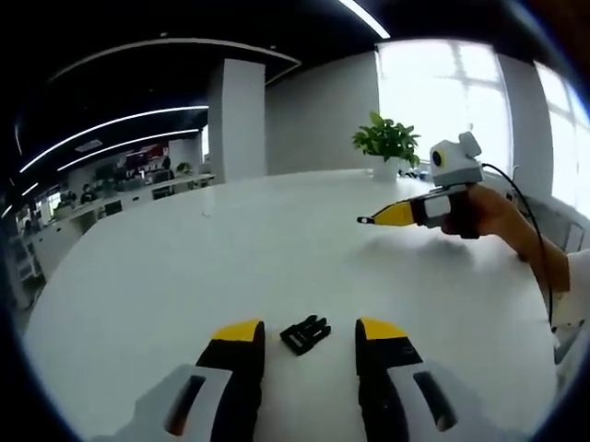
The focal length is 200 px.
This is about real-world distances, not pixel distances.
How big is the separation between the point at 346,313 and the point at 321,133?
2.941m

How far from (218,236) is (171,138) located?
5.439m

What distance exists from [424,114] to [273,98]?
271.9 cm

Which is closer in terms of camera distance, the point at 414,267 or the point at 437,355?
the point at 437,355

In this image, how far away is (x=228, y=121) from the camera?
7.819 feet

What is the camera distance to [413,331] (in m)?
0.113

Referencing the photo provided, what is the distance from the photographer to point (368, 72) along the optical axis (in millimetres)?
1841

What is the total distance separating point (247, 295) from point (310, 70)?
11.438ft

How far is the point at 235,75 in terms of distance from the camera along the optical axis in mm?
2160

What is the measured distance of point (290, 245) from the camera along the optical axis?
250 mm

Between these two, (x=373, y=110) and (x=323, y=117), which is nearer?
(x=373, y=110)

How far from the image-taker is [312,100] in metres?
2.547

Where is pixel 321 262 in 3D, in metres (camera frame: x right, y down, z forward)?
(0.019, 0.034, 0.208)

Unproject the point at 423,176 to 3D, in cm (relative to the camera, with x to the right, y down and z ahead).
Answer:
(80.0, -36.9, 109.2)

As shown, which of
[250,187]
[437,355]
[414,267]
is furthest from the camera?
[250,187]

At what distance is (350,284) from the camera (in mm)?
172

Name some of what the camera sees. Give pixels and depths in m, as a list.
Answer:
- white table [184,267]: 0.200 m

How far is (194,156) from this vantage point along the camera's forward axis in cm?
429.3
